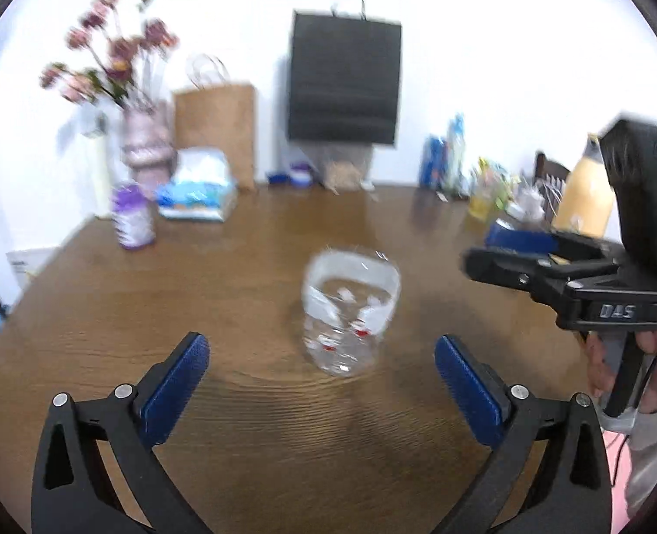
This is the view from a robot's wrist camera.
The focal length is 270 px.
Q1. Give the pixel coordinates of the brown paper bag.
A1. [218, 128]

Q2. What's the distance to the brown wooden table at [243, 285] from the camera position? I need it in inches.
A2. 12.3 inches

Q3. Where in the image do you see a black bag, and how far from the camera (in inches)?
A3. [345, 76], 18.4 inches

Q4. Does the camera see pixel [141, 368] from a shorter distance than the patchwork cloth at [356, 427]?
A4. patchwork cloth not found

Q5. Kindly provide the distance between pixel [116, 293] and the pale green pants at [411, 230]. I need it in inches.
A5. pale green pants not visible

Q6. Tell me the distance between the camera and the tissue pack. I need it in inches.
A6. 16.9 inches

